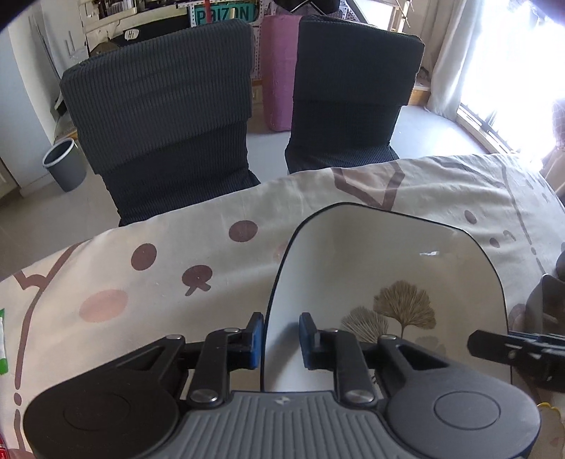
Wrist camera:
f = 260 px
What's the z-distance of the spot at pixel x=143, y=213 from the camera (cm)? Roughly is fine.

Approximately 60 centimetres.

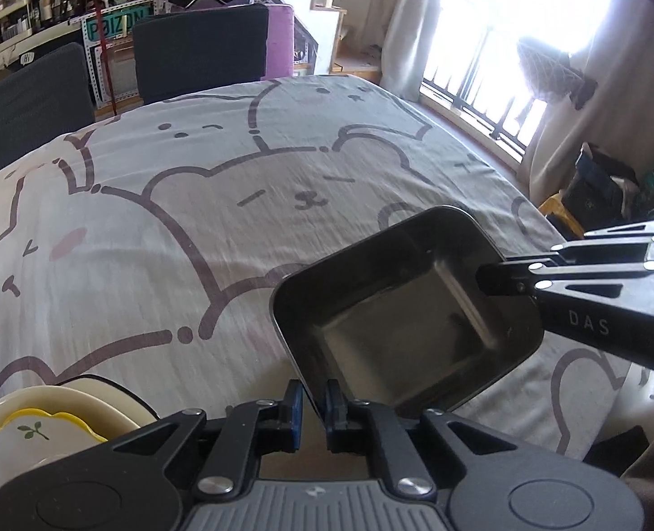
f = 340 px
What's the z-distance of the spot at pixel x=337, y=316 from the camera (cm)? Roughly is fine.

Approximately 21 centimetres.

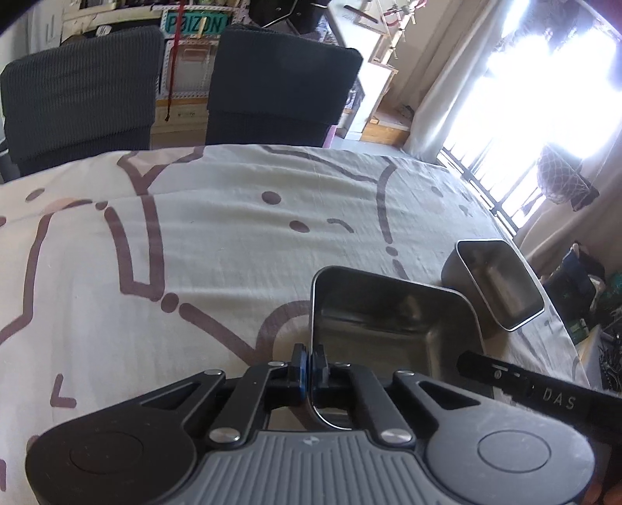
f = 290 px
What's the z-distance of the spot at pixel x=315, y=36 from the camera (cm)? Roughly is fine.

Approximately 124 centimetres.

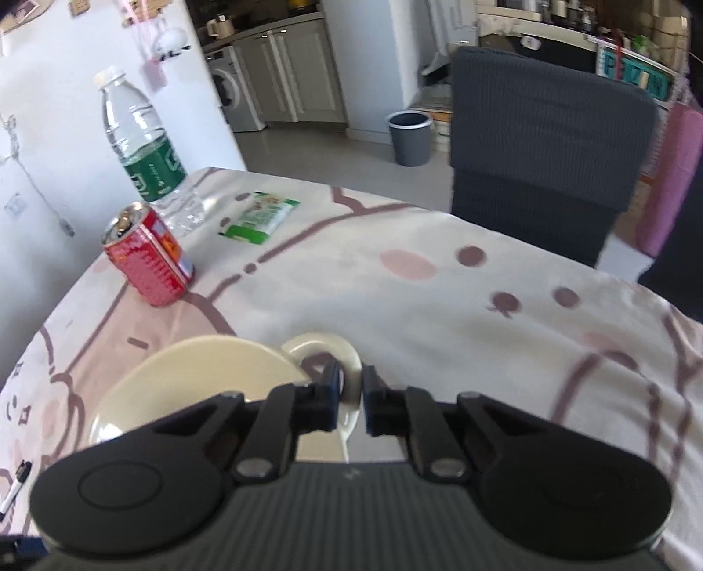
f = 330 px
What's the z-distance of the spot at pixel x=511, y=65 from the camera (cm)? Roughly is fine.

Approximately 38 centimetres.

